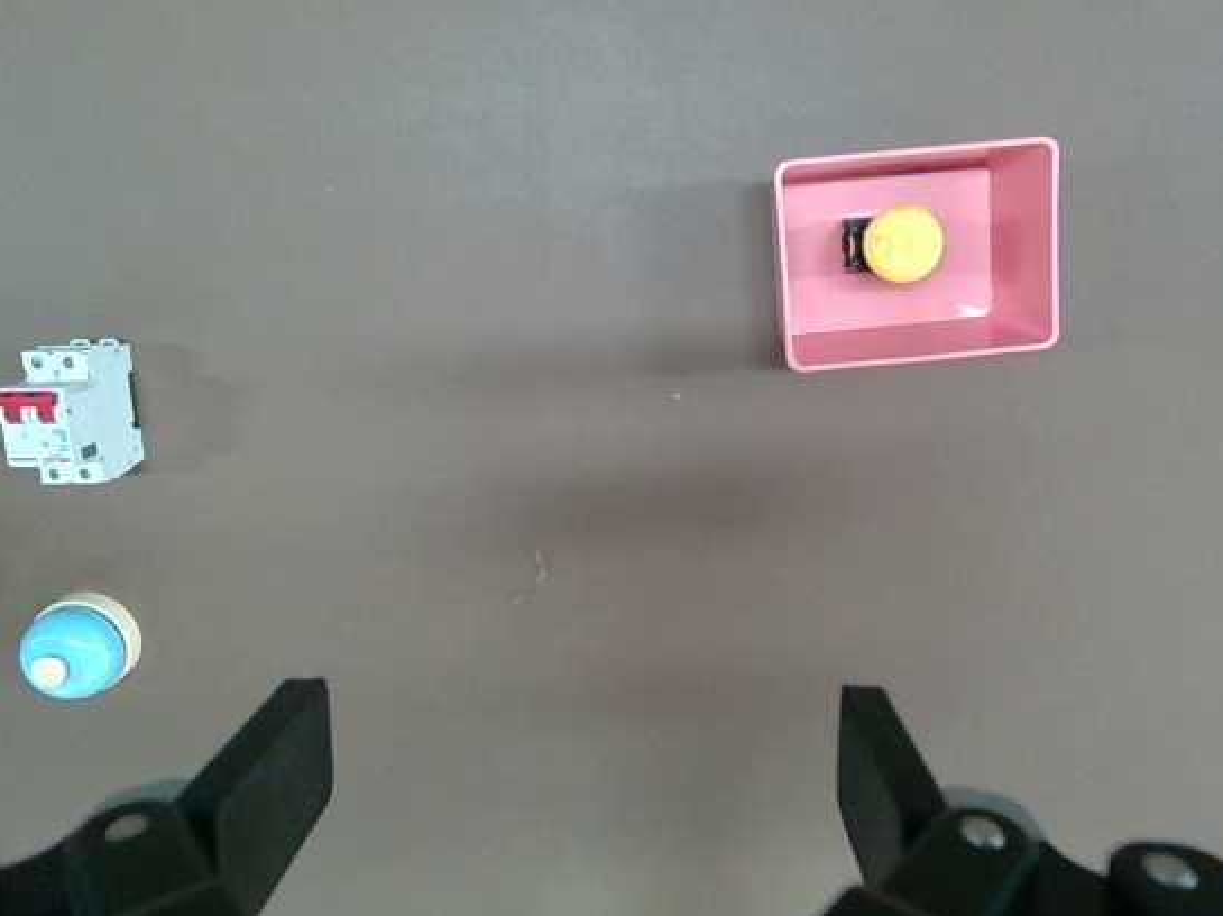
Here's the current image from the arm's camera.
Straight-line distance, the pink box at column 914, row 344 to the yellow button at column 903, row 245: 0.07 meters.
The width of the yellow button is 0.04 meters.
